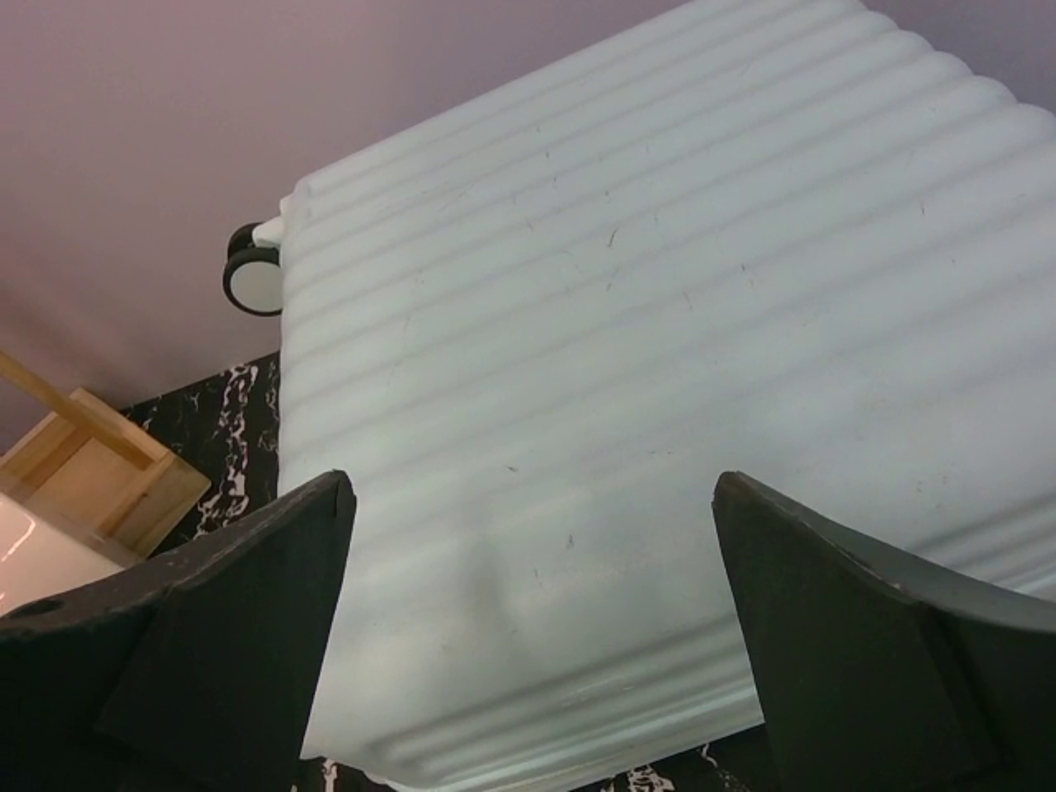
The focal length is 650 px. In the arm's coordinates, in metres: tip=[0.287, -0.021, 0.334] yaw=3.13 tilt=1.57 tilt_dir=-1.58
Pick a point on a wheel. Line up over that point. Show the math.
Wheel: pixel (251, 273)
Where the gripper would land: (609, 626)
Error right in the picture: about -0.241 m
Error up in the picture: about 0.287 m
Picture right, in the arm's axes = (cos(yaw), sin(yaw)) = (cos(3.13), sin(3.13)) = (-1.000, 0.012)
Picture up, in the arm's axes = (-sin(yaw), cos(yaw)) = (-0.012, -1.000)
Move = error right * picture right + error up * picture up = -0.241 * (-1.000, 0.012) + 0.287 * (-0.012, -1.000) = (0.238, -0.290) m
New position = tip + move = (0.287, -0.021) + (0.238, -0.290) = (0.525, -0.311) m
Length of the move = sqrt(0.238^2 + (-0.290)^2) = 0.375 m
Lined up already (within 0.02 m)? 0.375 >= 0.02, so no
